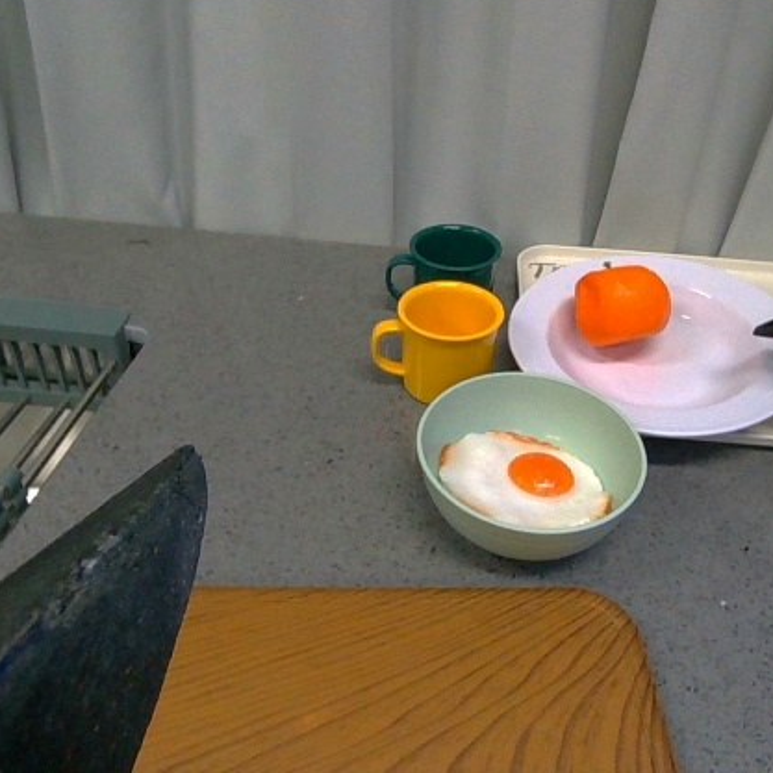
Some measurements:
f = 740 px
- the bowl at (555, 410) left-right relation to gripper: right
- remaining fingertip advance to the bowl: 0.322 meters
